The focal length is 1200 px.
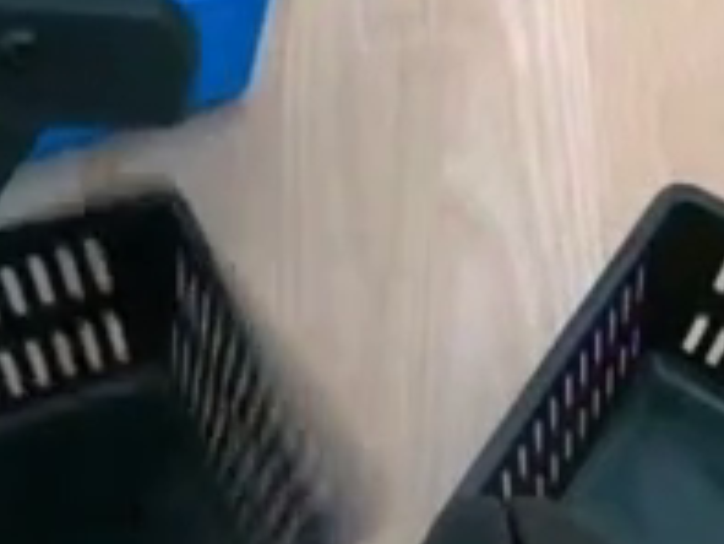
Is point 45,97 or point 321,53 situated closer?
point 45,97

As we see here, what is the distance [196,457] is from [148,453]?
0.039 feet

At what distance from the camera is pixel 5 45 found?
166 mm

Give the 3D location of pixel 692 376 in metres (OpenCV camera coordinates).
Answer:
(0.085, 0.027, 0.306)

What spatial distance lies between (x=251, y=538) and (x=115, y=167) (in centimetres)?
12.0

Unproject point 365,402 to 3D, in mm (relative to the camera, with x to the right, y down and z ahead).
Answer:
(1, 34, 306)

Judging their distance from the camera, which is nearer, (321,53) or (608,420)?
(608,420)

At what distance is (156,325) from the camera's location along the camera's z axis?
0.300 m

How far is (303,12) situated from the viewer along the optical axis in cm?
37.8

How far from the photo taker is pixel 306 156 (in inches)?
13.69

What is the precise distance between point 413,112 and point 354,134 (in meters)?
0.019

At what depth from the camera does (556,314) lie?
1.053 feet

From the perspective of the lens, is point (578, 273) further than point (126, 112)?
Yes

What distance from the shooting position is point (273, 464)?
0.899 feet

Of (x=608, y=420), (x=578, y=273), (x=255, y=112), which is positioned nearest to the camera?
(x=608, y=420)

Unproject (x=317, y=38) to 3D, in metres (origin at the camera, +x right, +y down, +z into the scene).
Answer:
(-0.013, -0.071, 0.372)

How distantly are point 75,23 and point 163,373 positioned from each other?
0.490ft

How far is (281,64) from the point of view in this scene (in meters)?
0.367

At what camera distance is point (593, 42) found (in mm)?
373

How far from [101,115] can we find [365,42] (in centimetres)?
20.3

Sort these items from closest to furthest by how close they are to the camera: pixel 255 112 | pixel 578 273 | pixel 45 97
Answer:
pixel 45 97 → pixel 578 273 → pixel 255 112

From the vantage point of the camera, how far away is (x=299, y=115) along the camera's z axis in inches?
13.99

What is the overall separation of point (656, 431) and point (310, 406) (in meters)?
0.088
